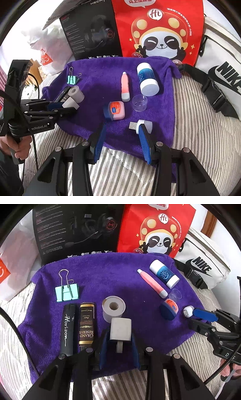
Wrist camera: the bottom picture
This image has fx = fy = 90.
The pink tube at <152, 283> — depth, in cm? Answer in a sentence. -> The estimated depth of the pink tube at <152, 283> from the camera is 18.1 cm.
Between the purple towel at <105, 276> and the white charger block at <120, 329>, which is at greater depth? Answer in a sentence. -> Between the white charger block at <120, 329> and the purple towel at <105, 276>, the one that lies farther from the camera is the purple towel.
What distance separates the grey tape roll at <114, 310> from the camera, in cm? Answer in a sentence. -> Measured from the camera, the grey tape roll at <114, 310> is 11.5 cm away.
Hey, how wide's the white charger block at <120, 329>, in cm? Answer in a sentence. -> To grasp the white charger block at <120, 329>, the gripper must open about 2.5 cm.
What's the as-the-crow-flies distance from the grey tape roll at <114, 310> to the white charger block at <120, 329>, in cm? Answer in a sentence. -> The estimated distance from the white charger block at <120, 329> to the grey tape roll at <114, 310> is 2.5 cm.
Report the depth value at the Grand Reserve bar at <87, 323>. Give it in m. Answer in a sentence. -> The range from the camera to the Grand Reserve bar at <87, 323> is 0.121 m.
